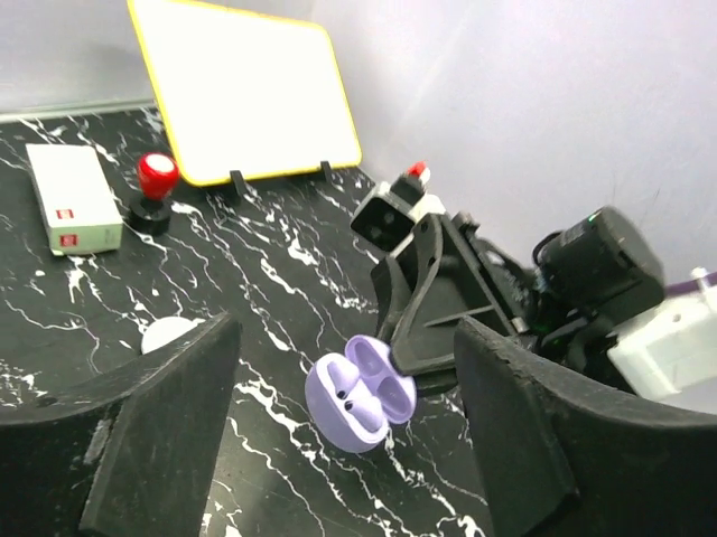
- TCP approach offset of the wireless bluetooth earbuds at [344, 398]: 0.6cm.
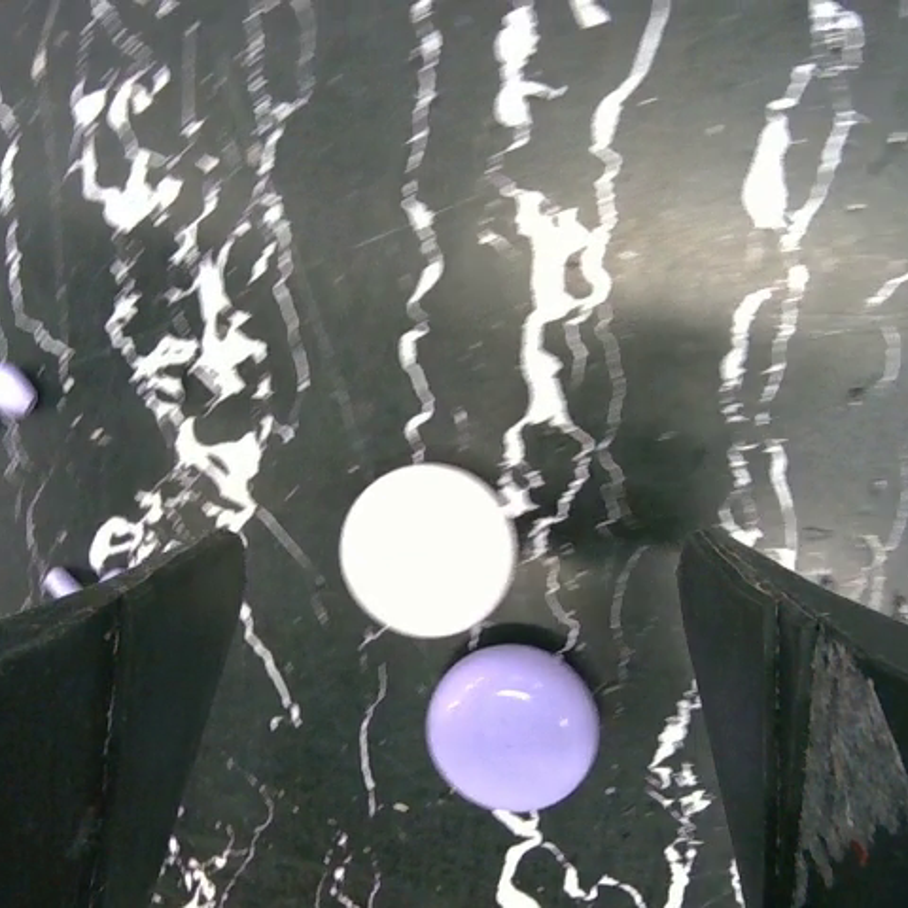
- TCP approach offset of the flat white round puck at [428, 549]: 3.1cm.
